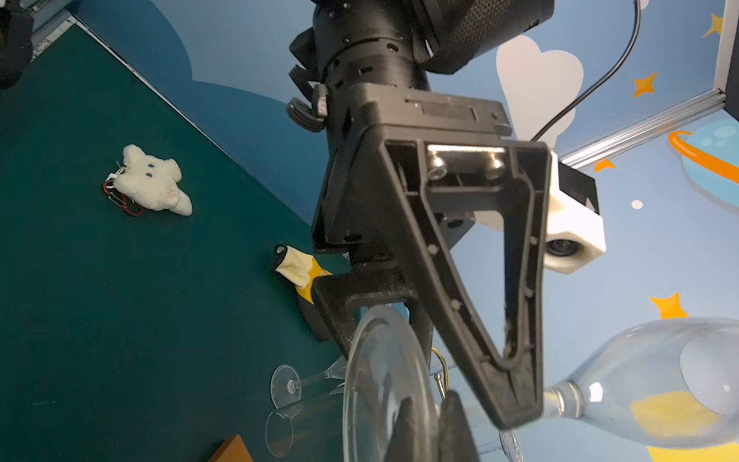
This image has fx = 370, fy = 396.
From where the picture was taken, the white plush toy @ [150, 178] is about 511 mm away.
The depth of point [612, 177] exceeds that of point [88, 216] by 304 mm.
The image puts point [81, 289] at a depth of 439 mm.
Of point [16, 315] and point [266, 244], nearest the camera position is point [16, 315].
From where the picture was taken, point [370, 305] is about 196 mm away.
